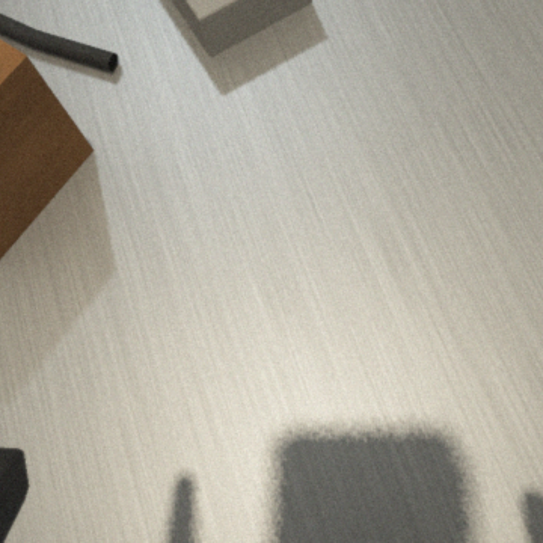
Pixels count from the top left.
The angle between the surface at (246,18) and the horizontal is 90 degrees.
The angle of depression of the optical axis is 70 degrees.
